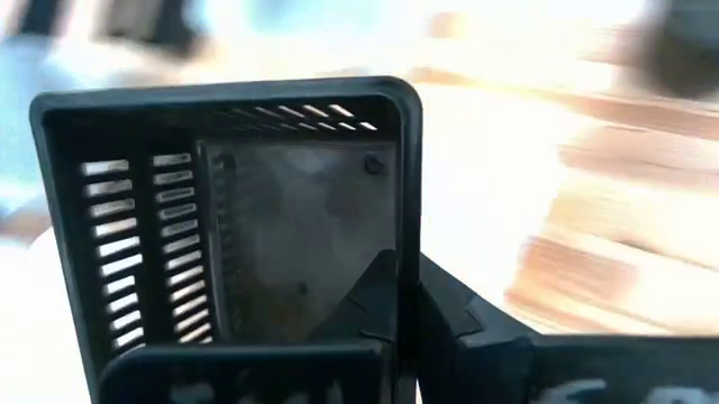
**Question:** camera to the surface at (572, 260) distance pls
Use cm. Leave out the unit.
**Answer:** 27.7

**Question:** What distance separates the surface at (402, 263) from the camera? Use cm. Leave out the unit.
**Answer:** 8.6

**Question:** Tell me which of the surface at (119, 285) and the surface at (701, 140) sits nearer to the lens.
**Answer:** surface at (119, 285)

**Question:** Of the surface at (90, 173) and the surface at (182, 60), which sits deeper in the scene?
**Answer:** surface at (182, 60)

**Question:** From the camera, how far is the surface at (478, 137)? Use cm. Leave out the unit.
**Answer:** 31.4

